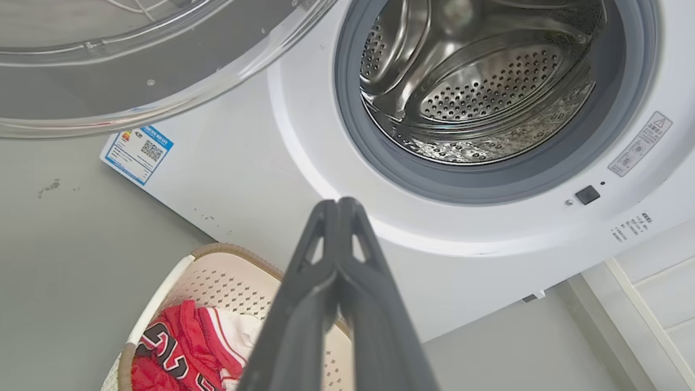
Depth reading at the spot at pixel (398,188)?
Answer:
Roughly 55.7 cm.
How far into the scene is the white rack located at (691,379), counting from the camera?
Answer:
Roughly 155.0 cm.
The spot at pixel (679,171) is how far from the camera?
Answer:
Roughly 45.4 cm.
I'm trying to figure out if the spot at pixel (481,16) or the spot at pixel (159,331) is closer to the camera. Which?
Answer:
The spot at pixel (159,331).
More than 100 cm between the camera and the spot at pixel (23,332)?
Answer:
Nope.
